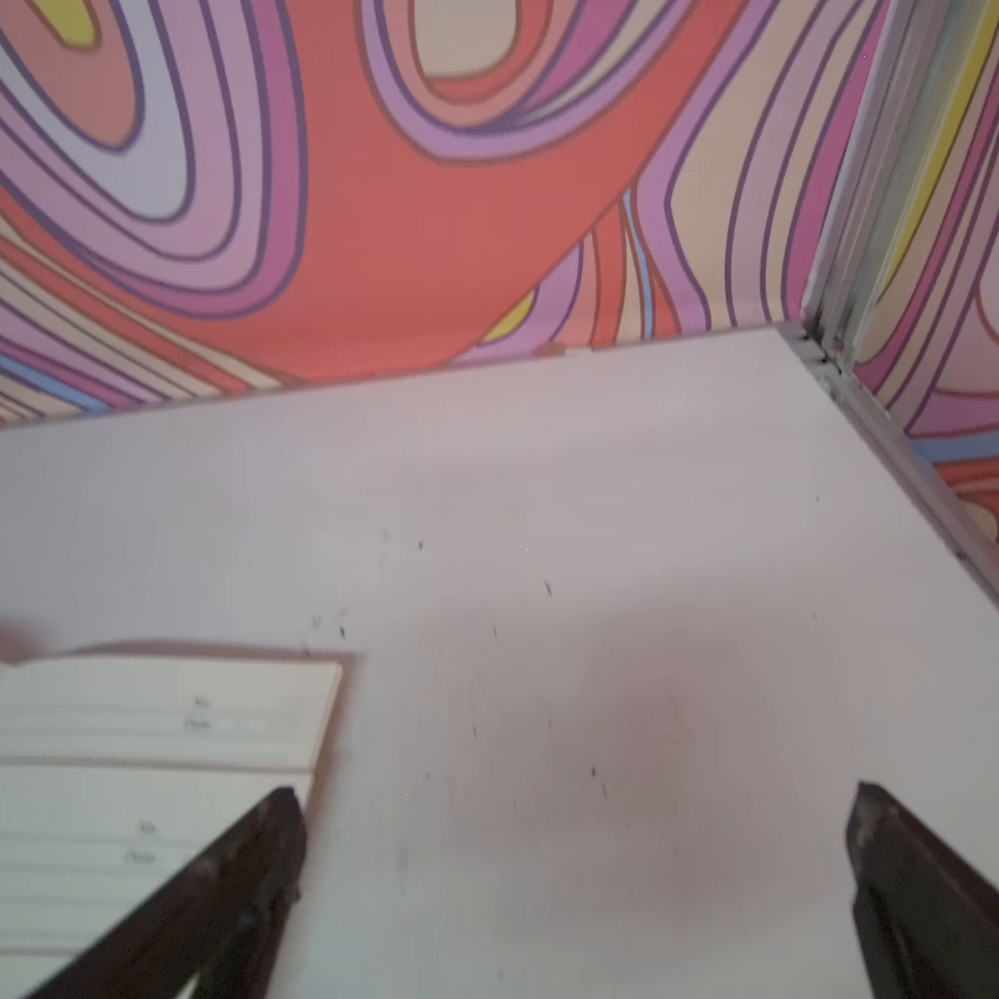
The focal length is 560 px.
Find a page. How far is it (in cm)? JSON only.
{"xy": [125, 709], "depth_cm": 23.2}
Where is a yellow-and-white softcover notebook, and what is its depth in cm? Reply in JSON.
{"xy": [14, 796], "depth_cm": 20.9}
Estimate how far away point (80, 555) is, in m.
0.29
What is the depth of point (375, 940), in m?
0.18
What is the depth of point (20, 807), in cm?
20.7
